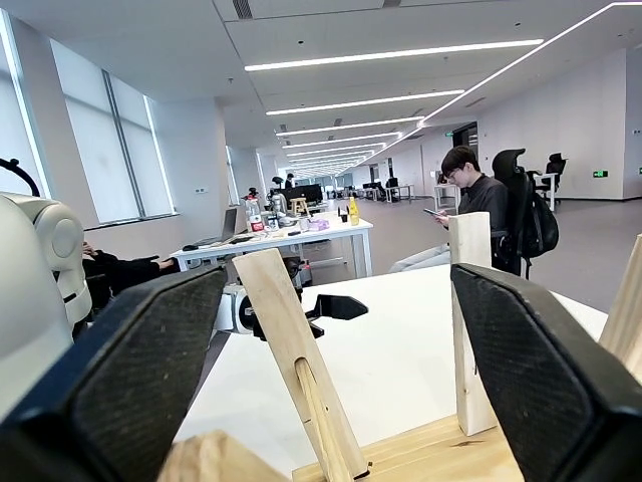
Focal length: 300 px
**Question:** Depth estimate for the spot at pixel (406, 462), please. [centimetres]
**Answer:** 28.7 centimetres.

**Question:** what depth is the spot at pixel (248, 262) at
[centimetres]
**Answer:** 25.1 centimetres.

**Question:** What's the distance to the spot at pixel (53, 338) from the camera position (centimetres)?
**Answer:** 23.2 centimetres.

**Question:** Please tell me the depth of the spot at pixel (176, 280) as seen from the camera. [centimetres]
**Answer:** 7.4 centimetres.

